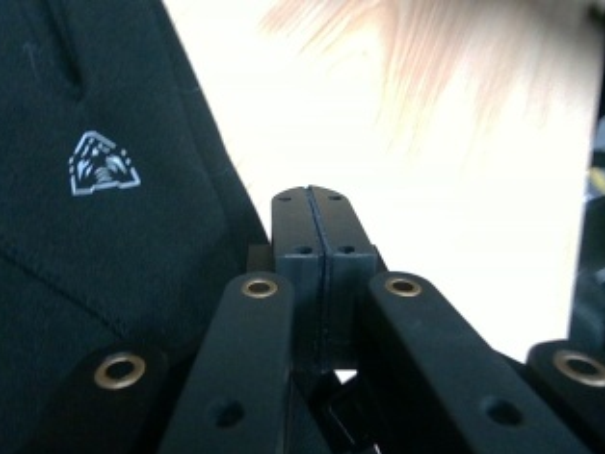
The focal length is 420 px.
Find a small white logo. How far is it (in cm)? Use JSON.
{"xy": [103, 164], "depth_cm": 10.2}
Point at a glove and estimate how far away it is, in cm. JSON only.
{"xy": [14, 251], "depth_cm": 9.0}
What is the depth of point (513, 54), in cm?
20.4
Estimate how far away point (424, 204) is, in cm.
15.1
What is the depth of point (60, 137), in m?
0.10
